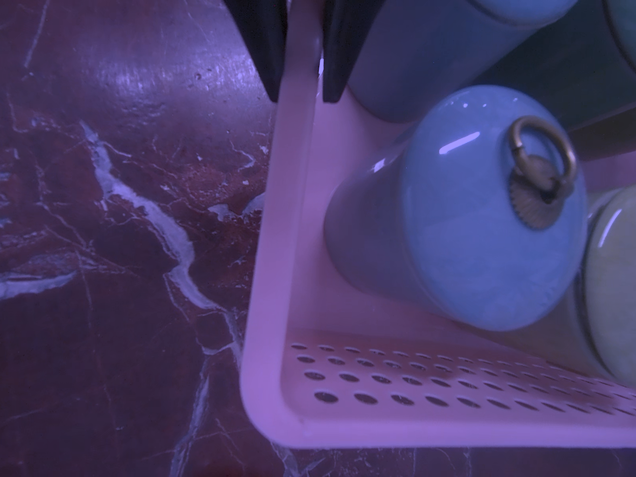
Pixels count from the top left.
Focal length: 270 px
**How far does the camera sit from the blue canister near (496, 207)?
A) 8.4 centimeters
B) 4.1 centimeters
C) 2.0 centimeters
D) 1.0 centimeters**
A)

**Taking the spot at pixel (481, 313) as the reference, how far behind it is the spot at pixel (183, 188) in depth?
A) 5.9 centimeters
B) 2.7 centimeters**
A)

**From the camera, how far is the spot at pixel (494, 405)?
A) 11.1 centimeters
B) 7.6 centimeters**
A)

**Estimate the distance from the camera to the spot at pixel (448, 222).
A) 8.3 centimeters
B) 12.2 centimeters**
A)

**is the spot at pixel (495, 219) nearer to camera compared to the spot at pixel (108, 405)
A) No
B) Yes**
B)

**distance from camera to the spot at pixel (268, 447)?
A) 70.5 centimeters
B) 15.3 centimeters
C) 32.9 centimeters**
B)

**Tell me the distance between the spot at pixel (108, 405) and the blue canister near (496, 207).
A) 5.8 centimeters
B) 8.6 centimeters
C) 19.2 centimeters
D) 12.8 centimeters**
C)

